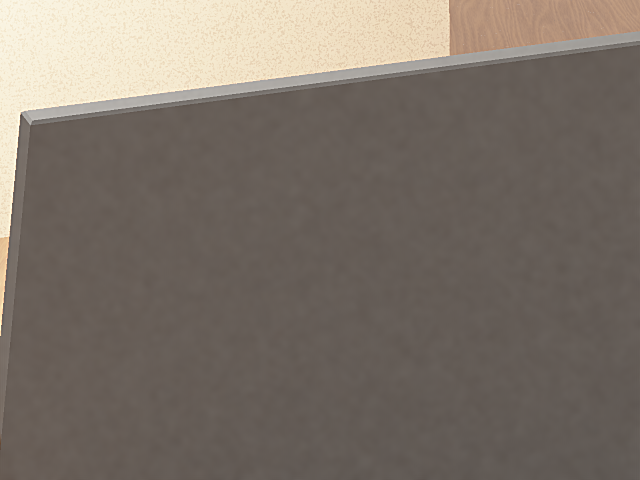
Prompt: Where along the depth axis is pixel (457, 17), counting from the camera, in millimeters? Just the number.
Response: 2093

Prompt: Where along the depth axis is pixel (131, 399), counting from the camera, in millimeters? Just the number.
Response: 893

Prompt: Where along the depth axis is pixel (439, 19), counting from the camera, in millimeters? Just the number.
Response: 1567

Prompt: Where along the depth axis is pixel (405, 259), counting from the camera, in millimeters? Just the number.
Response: 917

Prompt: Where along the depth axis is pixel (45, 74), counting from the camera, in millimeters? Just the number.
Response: 1468

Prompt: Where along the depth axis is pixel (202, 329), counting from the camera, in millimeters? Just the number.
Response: 891

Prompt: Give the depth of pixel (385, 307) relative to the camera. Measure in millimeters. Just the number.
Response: 925

